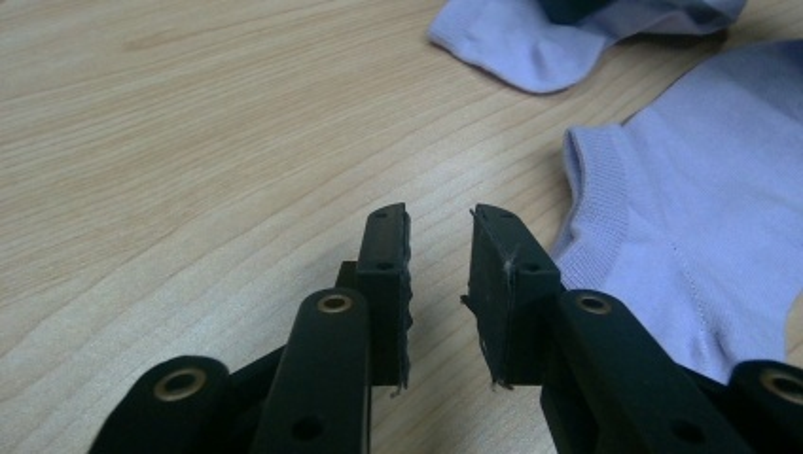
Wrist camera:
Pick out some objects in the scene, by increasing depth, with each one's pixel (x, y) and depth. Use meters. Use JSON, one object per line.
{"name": "light purple sock", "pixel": [688, 212], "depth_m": 0.145}
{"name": "light purple sock", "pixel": [514, 40], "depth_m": 0.182}

